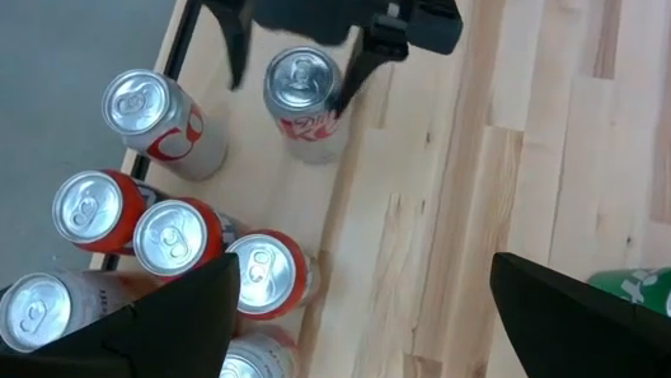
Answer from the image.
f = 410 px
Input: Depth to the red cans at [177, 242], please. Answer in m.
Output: I'd say 0.293 m.
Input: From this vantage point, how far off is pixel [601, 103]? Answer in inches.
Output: Its depth is about 18.5 in.
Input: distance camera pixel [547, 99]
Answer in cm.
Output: Maybe 47.5 cm.
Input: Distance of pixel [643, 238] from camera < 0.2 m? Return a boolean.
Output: False
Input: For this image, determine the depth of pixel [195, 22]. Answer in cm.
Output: Close to 49.3 cm.
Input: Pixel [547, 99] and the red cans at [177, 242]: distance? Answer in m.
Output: About 0.423 m, straight-line.
